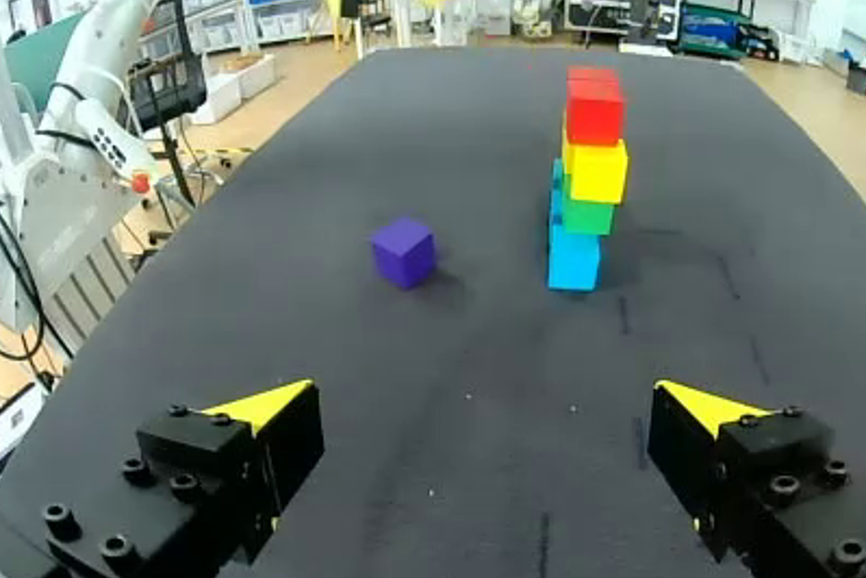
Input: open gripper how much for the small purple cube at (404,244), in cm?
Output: 4.0 centimeters wide.
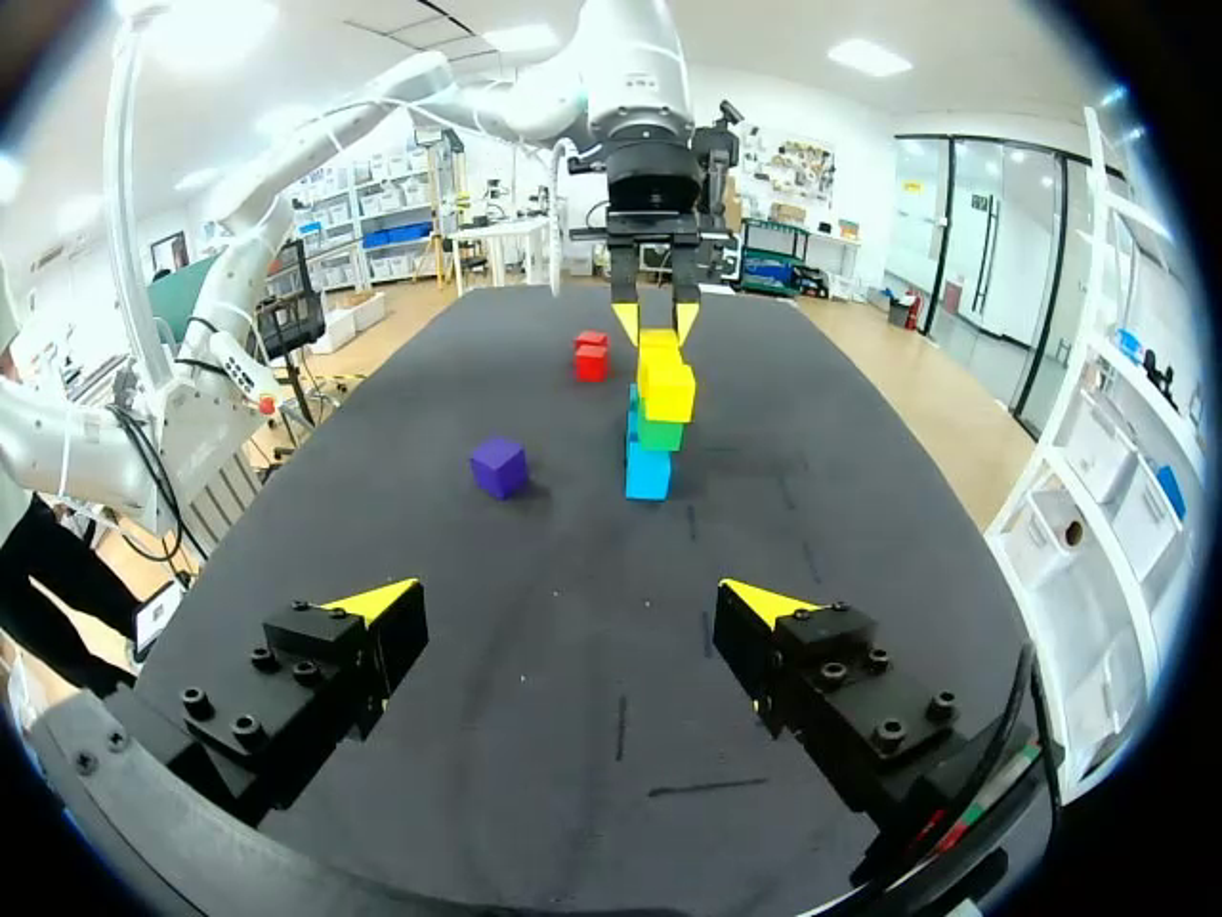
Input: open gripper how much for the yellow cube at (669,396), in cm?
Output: 3.5 centimeters wide.
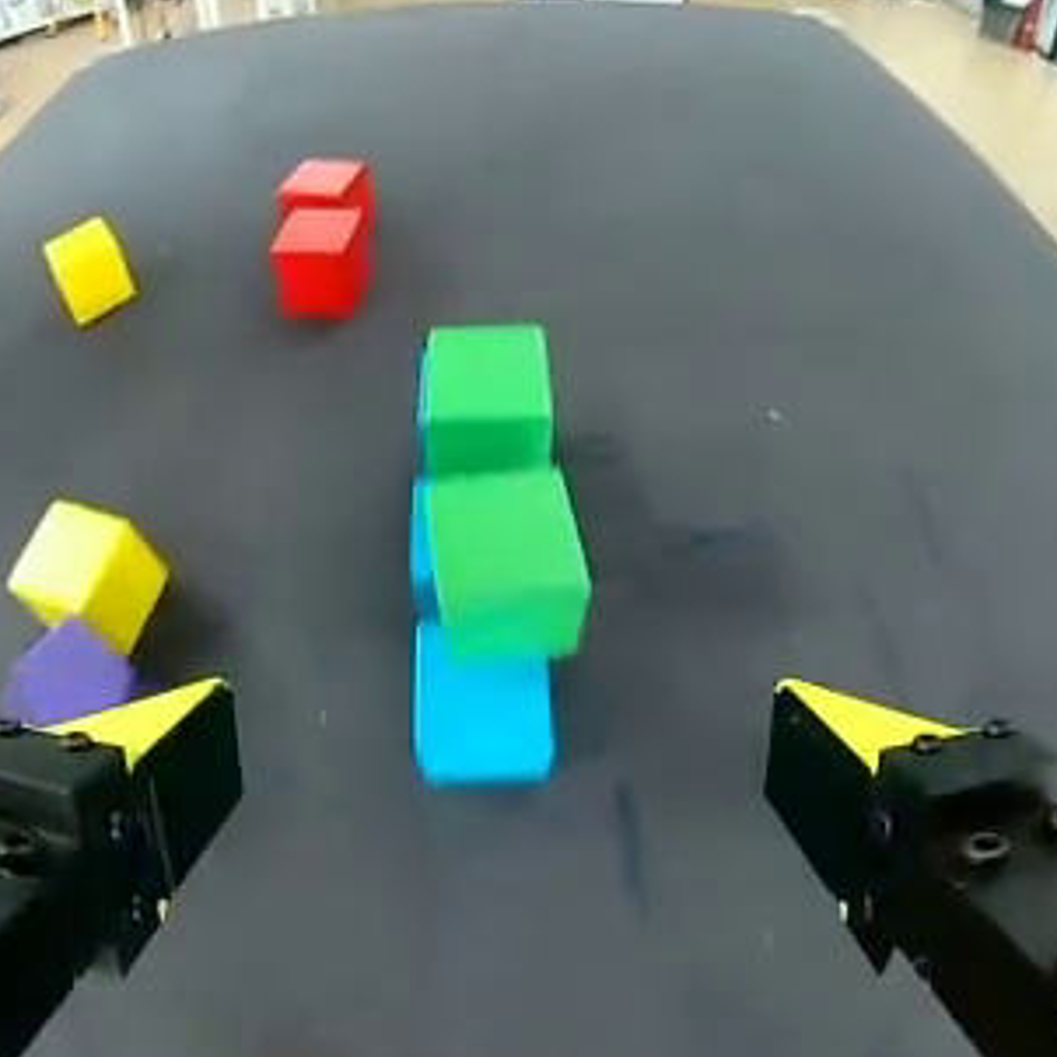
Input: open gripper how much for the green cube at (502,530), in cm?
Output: 2.9 centimeters wide.
